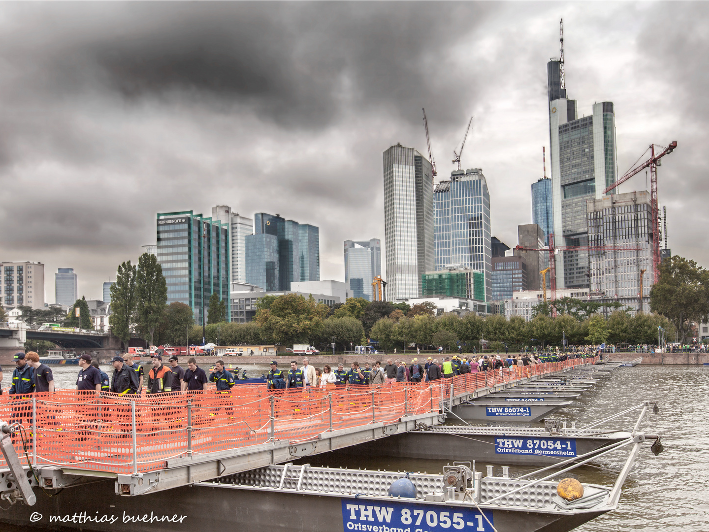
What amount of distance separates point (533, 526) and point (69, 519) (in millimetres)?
9375

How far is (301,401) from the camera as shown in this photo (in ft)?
44.4

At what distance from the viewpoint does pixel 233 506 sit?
10486 millimetres

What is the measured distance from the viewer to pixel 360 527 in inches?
366

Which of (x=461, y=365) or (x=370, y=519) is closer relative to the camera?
(x=370, y=519)

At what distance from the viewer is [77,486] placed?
12189 millimetres

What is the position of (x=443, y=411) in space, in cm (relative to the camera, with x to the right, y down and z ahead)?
(314, 512, 2100)

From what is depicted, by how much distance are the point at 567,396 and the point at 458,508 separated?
20.1 metres

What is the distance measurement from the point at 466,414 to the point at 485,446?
6.96m

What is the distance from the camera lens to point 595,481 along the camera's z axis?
1582cm

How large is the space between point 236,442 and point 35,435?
3400 mm

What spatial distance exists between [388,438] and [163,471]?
412 inches

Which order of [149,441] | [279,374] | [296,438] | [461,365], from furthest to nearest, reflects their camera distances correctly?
[461,365] > [279,374] > [296,438] > [149,441]

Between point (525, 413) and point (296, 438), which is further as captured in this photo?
point (525, 413)

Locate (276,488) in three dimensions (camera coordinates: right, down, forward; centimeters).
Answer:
(-135, 389, 1048)

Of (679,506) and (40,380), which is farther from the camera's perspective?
(679,506)

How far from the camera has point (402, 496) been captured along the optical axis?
8.95 m

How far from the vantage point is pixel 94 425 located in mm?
10520

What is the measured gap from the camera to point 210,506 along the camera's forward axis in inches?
420

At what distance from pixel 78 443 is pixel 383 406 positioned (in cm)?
903

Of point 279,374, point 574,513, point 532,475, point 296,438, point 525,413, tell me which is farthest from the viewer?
point 525,413

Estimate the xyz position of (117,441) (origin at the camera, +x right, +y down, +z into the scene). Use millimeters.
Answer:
(-3836, 2850, 9768)

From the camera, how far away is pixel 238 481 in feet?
38.6
